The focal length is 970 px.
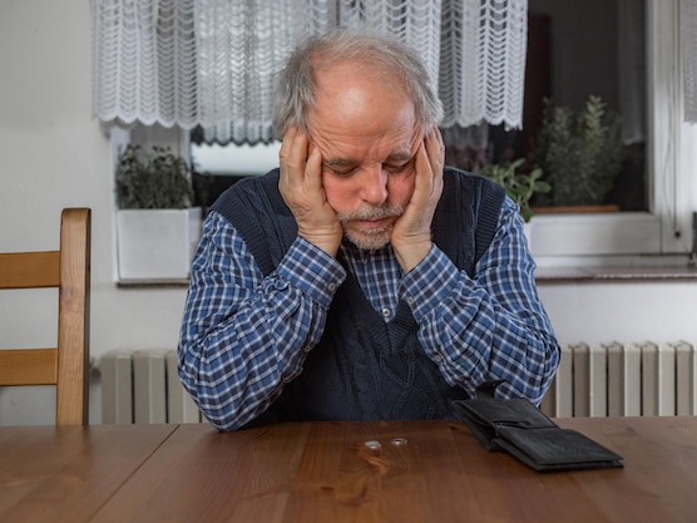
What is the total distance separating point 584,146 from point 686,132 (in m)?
0.28

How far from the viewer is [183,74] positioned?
2.49m

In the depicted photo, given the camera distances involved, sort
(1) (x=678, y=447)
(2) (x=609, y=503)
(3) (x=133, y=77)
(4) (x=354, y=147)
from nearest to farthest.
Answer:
(2) (x=609, y=503)
(1) (x=678, y=447)
(4) (x=354, y=147)
(3) (x=133, y=77)

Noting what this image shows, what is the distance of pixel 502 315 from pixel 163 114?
1339 mm

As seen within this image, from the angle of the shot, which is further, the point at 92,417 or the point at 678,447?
the point at 92,417

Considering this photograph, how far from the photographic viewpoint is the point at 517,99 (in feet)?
8.22

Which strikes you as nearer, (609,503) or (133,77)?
(609,503)

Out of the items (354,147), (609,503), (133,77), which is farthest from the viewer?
(133,77)

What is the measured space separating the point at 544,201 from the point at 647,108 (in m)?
0.39

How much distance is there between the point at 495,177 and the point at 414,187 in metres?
1.20

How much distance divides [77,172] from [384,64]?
133 centimetres

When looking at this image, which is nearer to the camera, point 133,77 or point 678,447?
point 678,447

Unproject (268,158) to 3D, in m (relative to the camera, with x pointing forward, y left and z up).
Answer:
(2.77, 0.23, 0.30)

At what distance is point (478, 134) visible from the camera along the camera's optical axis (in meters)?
2.73

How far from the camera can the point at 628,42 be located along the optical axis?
110 inches

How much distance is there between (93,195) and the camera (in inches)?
101

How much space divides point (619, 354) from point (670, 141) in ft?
2.20

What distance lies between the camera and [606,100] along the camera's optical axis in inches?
111

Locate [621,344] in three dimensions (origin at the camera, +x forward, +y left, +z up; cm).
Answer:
(252, -71, -22)

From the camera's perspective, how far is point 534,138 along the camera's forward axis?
281cm

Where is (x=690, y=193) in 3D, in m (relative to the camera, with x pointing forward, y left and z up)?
(2.75, -0.96, 0.19)

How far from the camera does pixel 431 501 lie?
96 cm

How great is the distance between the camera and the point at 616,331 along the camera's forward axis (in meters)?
2.57
